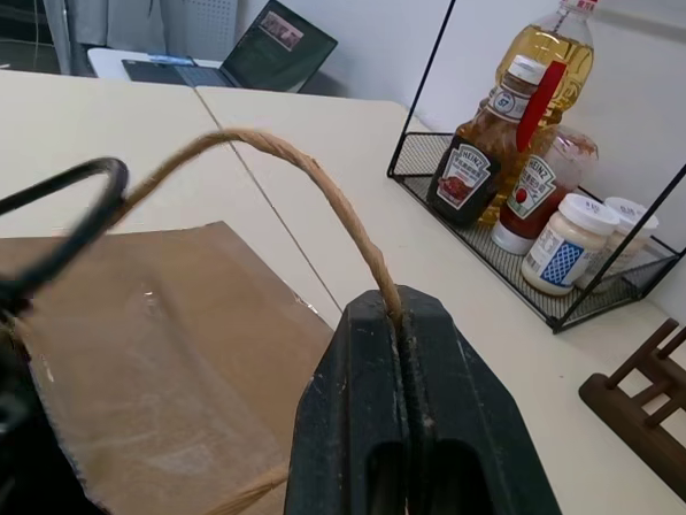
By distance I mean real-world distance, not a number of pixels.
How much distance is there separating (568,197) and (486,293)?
4.96 inches

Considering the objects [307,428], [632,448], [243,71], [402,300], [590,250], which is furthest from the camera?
[243,71]

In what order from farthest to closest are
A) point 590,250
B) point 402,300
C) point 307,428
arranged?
point 590,250, point 402,300, point 307,428

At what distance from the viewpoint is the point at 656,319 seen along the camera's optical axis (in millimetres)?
502

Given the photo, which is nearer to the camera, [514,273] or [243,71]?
[514,273]

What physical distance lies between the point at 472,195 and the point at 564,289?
140 mm

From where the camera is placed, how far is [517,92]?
458 mm

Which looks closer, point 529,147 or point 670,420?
point 670,420

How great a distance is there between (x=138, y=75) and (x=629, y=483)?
3.664 feet

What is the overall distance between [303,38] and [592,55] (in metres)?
0.711

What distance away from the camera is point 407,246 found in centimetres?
48.3

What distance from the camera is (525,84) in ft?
1.484

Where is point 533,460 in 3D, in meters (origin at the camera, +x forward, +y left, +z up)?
(0.058, -0.025, -0.026)

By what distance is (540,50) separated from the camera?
46.6 centimetres

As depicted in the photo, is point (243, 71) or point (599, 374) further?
point (243, 71)

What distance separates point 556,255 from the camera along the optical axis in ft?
1.480

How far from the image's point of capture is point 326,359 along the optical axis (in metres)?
0.073

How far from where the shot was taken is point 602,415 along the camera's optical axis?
359 millimetres

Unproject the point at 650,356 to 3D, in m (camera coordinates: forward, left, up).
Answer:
(0.415, -0.285, -0.092)

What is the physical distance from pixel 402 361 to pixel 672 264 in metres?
0.560

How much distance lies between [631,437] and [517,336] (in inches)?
4.52

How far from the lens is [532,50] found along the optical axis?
1.539 ft

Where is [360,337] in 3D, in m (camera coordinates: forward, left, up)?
(0.072, -0.003, -0.013)
